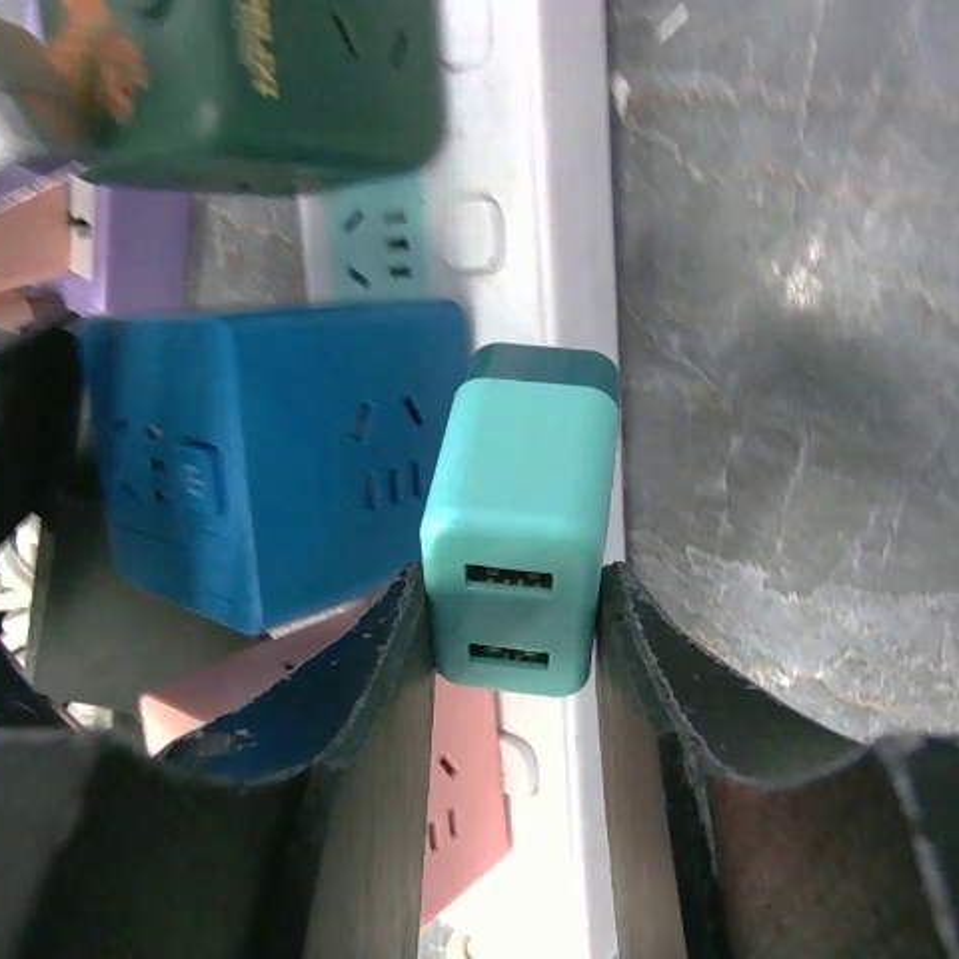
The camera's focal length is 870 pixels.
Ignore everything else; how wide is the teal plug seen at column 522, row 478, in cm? ~2.5 cm
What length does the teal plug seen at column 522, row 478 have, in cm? ~5.5 cm
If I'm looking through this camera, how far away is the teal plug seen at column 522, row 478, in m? ~0.123 m
